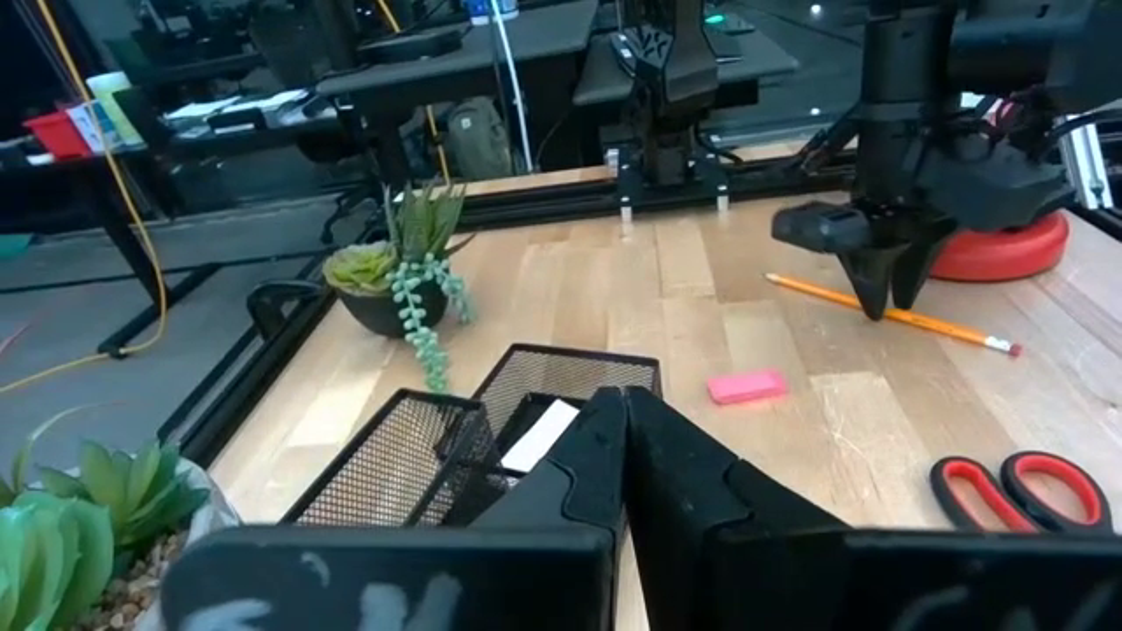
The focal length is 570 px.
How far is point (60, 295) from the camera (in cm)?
280.2
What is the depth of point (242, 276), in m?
2.665
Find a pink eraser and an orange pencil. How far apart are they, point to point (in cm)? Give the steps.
Pink eraser: pixel (733, 388), depth ≈ 38.1 cm
Orange pencil: pixel (914, 318), depth ≈ 41.1 cm
Gap across the image ≈ 14.9 cm
Depth gap = 41.1 - 38.1 = 3.0 cm
Total distance = sqrt(gap across the image^2 + depth gap^2) = sqrt(14.9^2 + 3.0^2) = 15.2 cm
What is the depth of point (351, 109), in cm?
98.5
